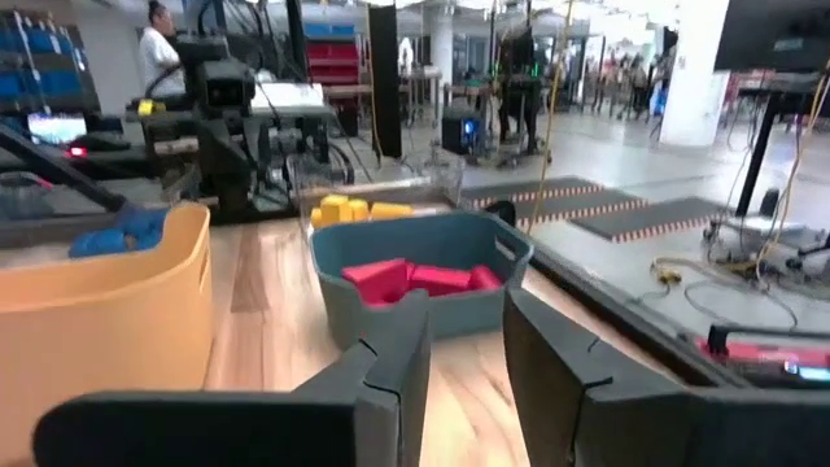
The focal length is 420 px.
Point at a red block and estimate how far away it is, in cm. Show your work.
Location: (442, 280)
Edges: (410, 278), (466, 286)
Size in pixels = √((466 − 410)² + (286 − 278)²) = 57 px
True size ≈ 5.9 cm
Distance from the camera = focal length × true size / size in pixels = 420 × 5.9 / 57 = 43.5 cm
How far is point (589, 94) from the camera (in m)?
5.499
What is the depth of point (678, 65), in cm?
508.8
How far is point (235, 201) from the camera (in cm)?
68.2
